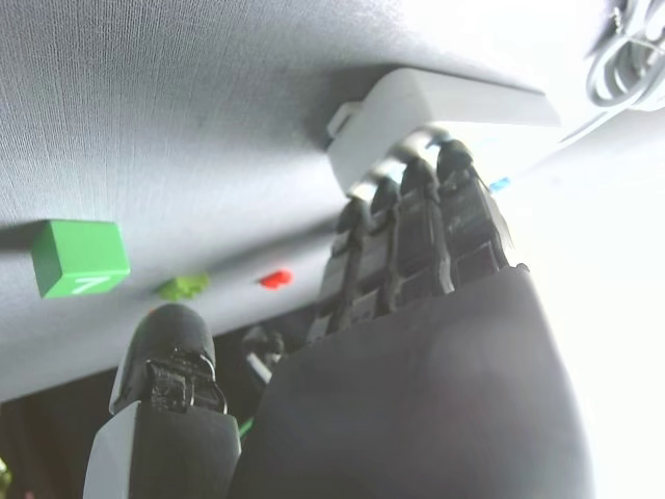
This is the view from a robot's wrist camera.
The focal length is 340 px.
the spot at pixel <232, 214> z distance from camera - 20.7cm
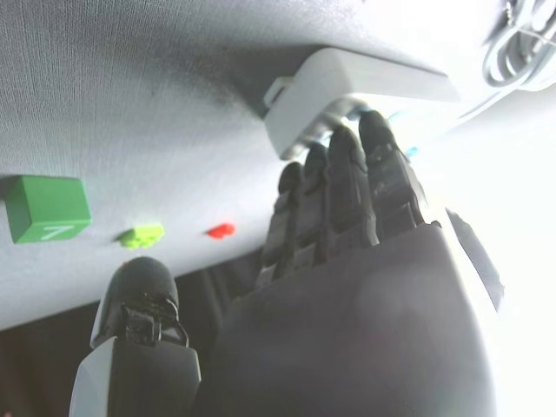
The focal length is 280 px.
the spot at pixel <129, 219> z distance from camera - 24.3cm
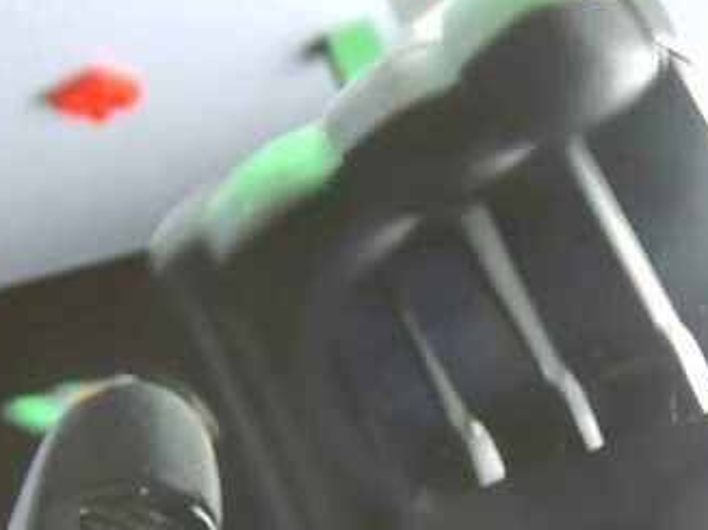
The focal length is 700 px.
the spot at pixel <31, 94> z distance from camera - 38.6cm
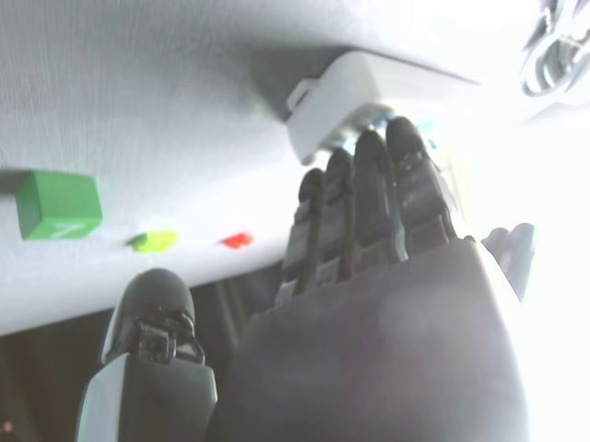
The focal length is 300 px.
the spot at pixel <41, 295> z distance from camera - 34.4cm
